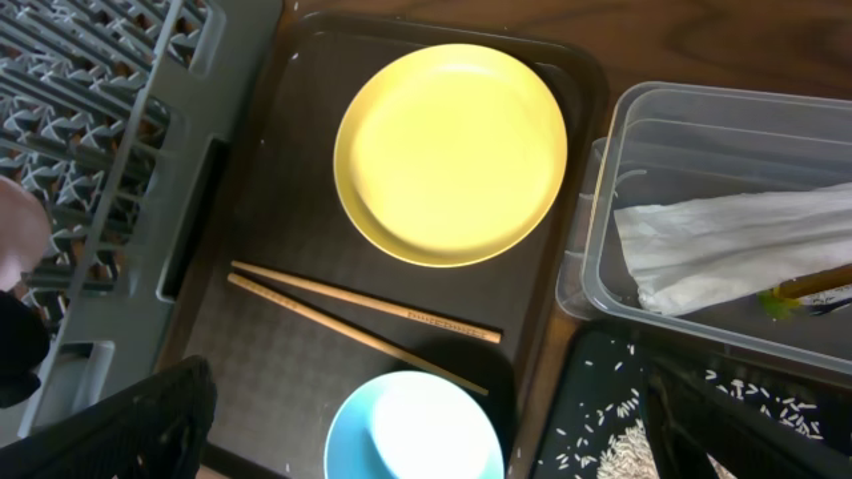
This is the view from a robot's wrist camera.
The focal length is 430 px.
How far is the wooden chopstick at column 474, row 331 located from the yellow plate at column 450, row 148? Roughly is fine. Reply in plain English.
Close to 15 cm.
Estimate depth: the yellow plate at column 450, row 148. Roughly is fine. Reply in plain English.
36 cm.
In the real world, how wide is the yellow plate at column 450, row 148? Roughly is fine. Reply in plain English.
19 cm wide.
